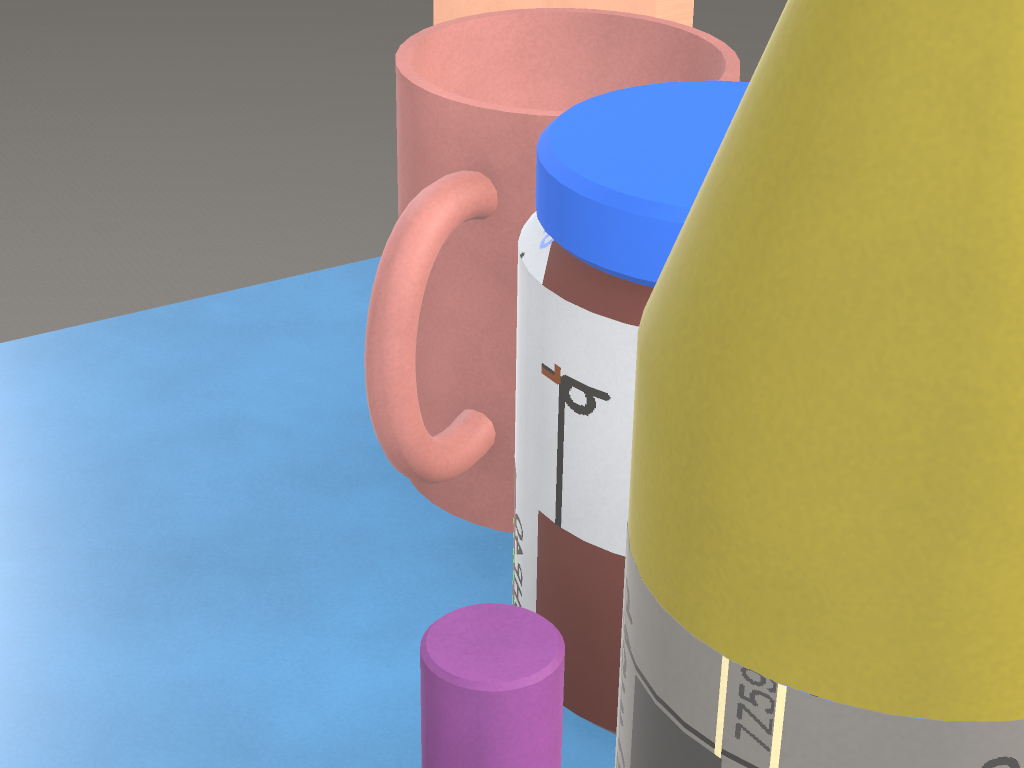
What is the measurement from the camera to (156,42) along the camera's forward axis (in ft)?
11.83

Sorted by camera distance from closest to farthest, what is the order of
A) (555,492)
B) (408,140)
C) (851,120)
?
(851,120) < (555,492) < (408,140)

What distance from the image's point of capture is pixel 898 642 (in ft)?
0.54

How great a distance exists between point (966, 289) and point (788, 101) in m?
0.02

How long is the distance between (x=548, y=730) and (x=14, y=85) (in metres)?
3.26

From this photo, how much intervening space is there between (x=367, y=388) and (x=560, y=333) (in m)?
0.06

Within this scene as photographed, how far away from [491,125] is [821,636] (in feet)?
0.69

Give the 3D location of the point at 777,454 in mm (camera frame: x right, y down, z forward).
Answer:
(23, 6, 161)

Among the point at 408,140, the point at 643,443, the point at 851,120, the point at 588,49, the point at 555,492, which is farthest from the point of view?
the point at 588,49

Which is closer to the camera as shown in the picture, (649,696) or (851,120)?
(851,120)

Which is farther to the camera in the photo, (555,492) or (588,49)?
(588,49)

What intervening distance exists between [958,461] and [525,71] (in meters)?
0.28

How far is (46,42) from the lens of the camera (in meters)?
3.60

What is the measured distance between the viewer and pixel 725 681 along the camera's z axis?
17.5cm

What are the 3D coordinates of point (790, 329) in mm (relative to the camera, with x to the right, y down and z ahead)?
(24, -5, 160)

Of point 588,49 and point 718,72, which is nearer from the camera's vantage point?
point 718,72

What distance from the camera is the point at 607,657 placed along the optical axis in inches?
12.92

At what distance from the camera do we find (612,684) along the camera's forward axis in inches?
13.00

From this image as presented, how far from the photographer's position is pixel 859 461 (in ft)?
0.52

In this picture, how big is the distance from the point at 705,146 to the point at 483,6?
1.82 meters

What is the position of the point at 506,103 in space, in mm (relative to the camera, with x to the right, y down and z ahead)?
(-1, -66, 427)

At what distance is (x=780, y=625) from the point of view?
0.552ft

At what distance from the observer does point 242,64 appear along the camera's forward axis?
349.1 cm
